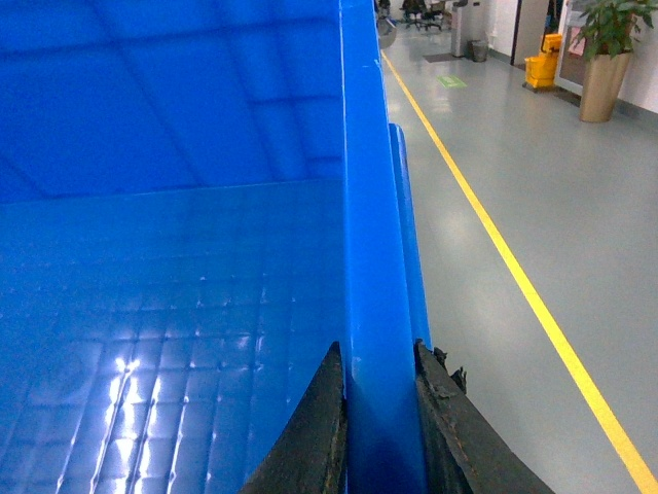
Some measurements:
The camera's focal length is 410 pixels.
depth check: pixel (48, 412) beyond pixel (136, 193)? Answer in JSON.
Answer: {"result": false}
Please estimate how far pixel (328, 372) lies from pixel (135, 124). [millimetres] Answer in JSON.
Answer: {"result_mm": 263}
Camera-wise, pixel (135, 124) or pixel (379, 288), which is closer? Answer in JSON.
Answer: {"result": "pixel (379, 288)"}
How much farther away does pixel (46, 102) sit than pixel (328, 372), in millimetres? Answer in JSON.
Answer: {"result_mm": 177}
